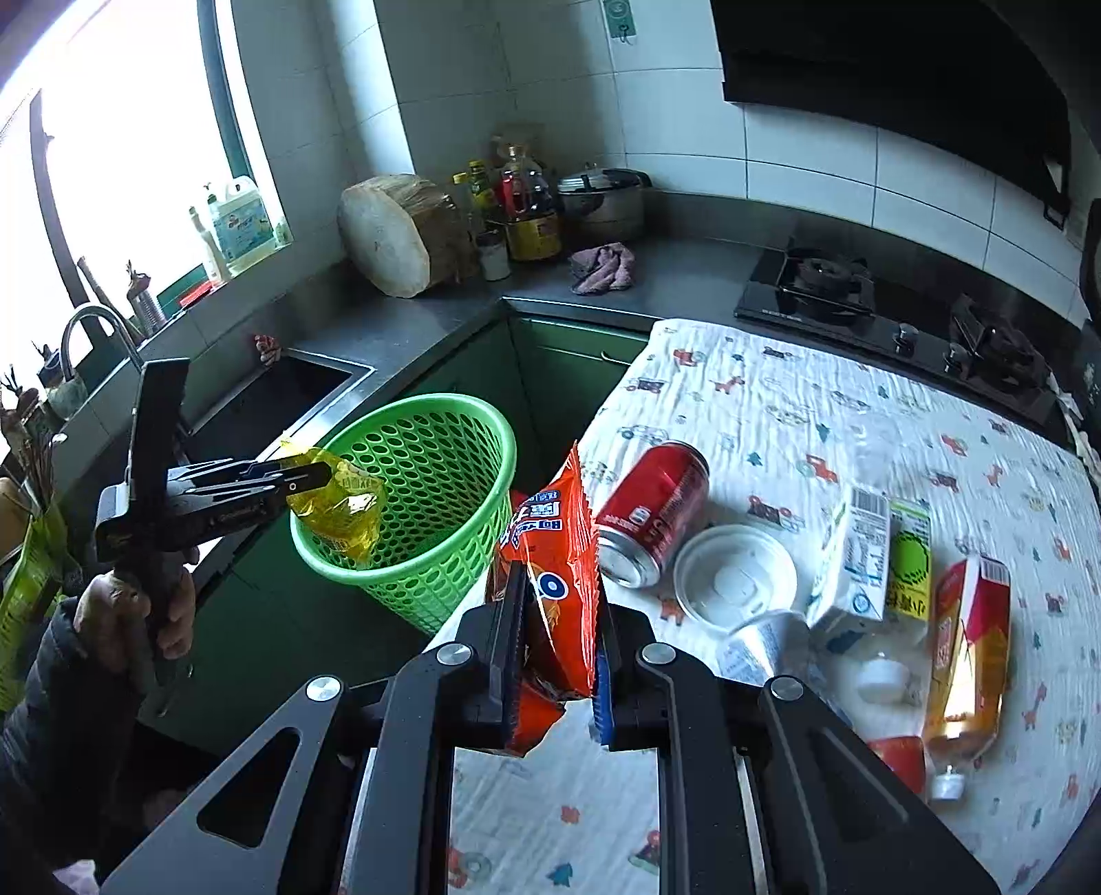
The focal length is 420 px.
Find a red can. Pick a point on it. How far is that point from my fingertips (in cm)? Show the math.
Where the fingertips would meet: at (552, 585), depth ≈ 12.9 cm
Red can: at (654, 517), depth ≈ 28.5 cm
Ahead = object depth - fingertip depth = 28.5 - 12.9 = 15.6 cm
Right of the fingertips ≈ 7.2 cm
Down from the fingertips ≈ -0.3 cm
Distance = √(ahead² + right² + down²) = √(15.6² + 7.2² + (-0.3)²) = 17.2 cm
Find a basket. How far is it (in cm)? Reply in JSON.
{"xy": [441, 496], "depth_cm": 61.5}
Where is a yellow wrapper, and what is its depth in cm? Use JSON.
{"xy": [345, 517], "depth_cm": 30.5}
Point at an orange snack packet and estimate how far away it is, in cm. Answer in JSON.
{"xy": [551, 538], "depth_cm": 12.5}
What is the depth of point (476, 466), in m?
0.563
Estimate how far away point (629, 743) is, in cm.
6.4
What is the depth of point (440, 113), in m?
0.735
